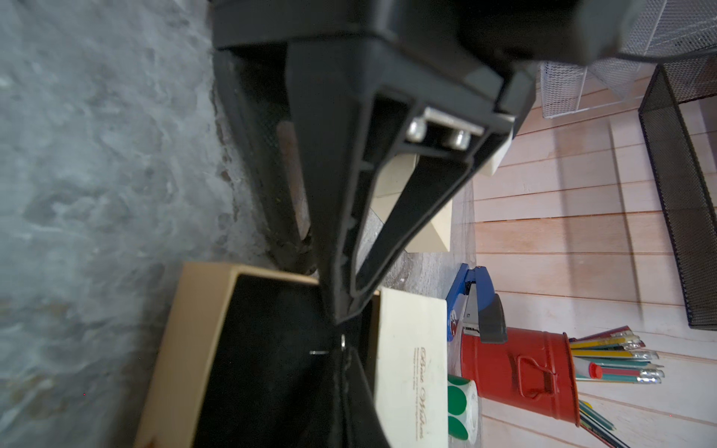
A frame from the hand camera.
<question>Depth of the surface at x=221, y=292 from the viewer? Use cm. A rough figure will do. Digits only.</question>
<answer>6</answer>
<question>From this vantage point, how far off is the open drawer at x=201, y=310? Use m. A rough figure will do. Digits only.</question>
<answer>0.07</answer>
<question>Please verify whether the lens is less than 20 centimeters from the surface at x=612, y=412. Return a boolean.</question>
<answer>False</answer>
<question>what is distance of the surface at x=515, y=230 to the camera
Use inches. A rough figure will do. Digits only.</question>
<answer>20</answer>
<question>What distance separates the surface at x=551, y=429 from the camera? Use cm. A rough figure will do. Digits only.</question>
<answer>41</answer>
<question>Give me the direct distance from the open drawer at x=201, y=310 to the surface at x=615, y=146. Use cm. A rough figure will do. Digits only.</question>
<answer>69</answer>
